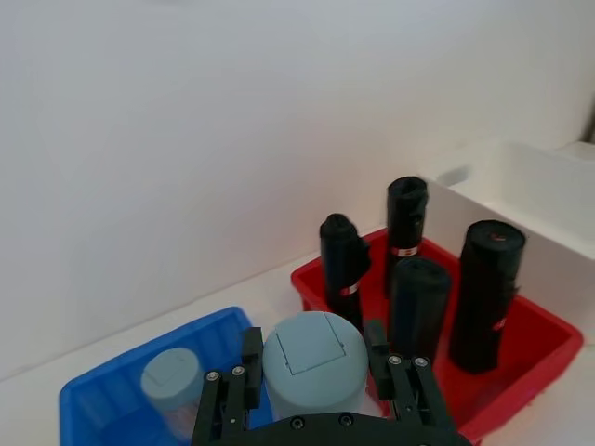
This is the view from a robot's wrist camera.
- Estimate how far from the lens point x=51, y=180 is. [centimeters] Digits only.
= 34.9
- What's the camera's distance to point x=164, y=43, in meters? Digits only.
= 0.347
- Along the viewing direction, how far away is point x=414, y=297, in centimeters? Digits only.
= 26.8
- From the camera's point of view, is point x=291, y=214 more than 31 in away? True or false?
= False.
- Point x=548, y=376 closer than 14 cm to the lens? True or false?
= False.
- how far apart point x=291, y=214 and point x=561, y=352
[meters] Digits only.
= 0.335
